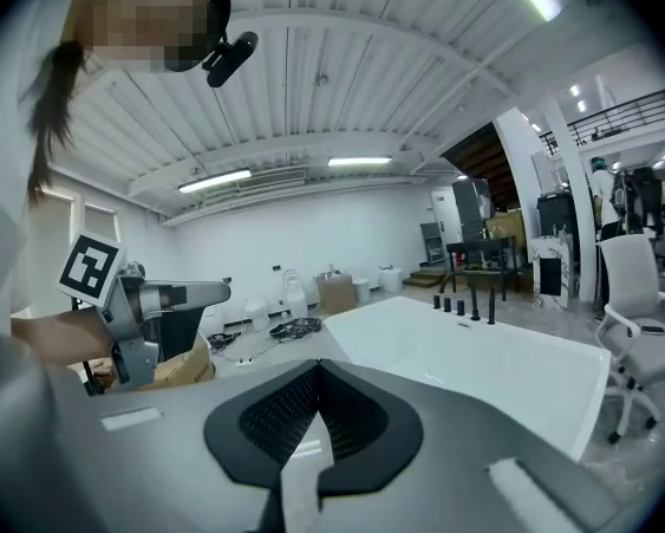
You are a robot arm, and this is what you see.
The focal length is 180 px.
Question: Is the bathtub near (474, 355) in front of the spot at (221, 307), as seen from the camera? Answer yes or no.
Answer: yes

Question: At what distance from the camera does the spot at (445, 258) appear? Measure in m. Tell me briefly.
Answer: Maybe 4.42 m.

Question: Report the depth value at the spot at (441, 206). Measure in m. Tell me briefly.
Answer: Around 4.51 m.

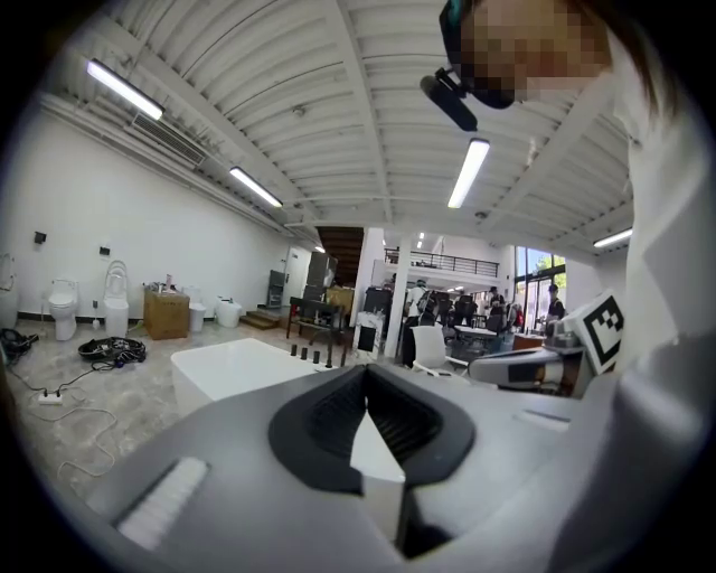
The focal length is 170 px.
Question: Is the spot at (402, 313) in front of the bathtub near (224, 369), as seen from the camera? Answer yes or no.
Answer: no

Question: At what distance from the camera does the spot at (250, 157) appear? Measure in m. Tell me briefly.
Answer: Maybe 1.68 m.

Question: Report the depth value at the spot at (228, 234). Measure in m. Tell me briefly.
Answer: Around 3.00 m.

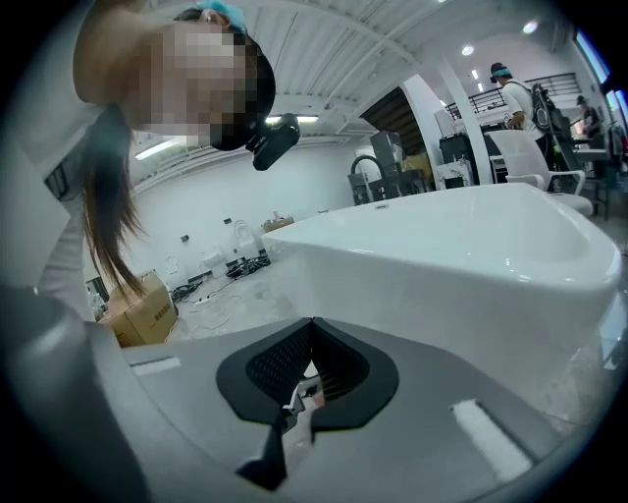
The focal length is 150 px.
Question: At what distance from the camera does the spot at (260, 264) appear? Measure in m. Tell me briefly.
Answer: Maybe 2.35 m.

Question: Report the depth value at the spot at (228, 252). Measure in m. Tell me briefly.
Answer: Around 3.24 m.

